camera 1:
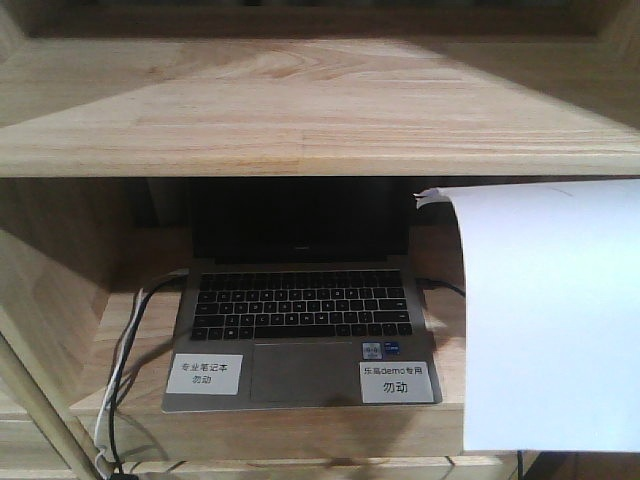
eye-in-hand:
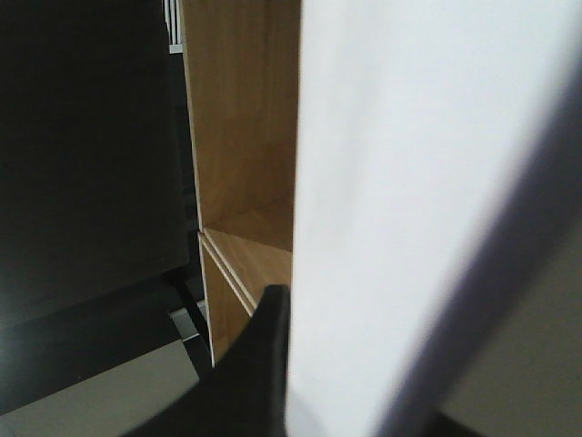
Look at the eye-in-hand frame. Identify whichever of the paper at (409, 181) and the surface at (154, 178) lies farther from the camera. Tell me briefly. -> It would be the surface at (154, 178).
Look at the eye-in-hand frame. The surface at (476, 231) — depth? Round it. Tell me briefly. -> It's 9 cm away.
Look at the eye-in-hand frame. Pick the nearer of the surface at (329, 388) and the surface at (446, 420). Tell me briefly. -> I'd say the surface at (446, 420).
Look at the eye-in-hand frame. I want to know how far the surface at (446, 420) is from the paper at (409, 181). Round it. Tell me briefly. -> Straight line: 5 cm.
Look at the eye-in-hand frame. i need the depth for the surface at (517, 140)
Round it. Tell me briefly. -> It's about 8 cm away.
